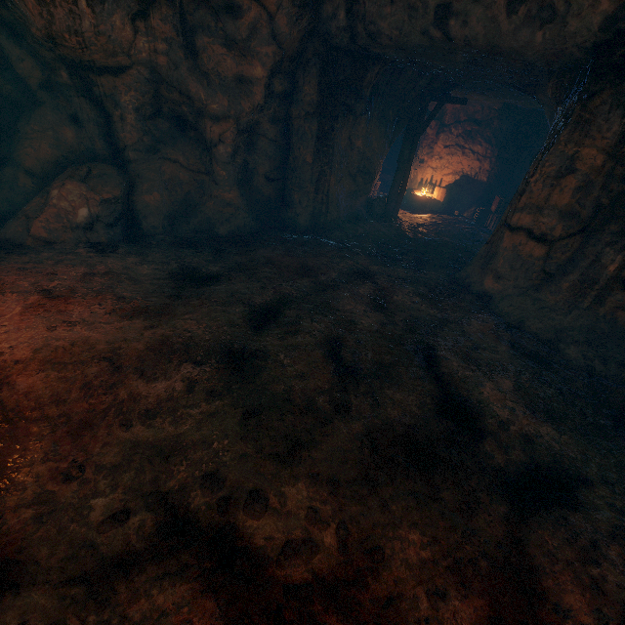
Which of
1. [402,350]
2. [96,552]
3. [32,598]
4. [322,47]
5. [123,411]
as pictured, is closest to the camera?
[32,598]

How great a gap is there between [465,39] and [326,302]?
559cm

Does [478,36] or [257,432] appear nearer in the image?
[257,432]

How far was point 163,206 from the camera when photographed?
7.61 m

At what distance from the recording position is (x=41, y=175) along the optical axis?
22.8 feet

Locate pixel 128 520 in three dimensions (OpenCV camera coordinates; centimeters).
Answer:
(-144, 163, 244)

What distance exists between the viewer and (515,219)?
6148 mm

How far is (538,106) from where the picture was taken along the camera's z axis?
11117mm

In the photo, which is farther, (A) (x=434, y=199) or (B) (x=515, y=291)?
(A) (x=434, y=199)

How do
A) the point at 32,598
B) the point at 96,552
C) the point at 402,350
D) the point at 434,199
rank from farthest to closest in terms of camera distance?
the point at 434,199, the point at 402,350, the point at 96,552, the point at 32,598

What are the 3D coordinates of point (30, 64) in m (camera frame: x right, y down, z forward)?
(-5.91, -5.19, 6.55)

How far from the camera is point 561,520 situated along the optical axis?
2.94 metres

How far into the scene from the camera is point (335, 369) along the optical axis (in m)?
4.21

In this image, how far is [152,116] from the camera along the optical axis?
7.50m

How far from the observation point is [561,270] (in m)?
5.96

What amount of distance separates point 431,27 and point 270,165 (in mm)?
4969

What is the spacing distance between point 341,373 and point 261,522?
206cm

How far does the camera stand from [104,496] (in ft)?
8.42

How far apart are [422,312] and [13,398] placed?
6.07 metres

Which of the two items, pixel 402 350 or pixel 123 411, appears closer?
pixel 123 411

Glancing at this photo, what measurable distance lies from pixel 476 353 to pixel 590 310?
2531mm

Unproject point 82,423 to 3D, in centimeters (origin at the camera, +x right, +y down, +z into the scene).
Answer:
(-225, 109, 306)

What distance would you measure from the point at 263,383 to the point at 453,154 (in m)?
15.7
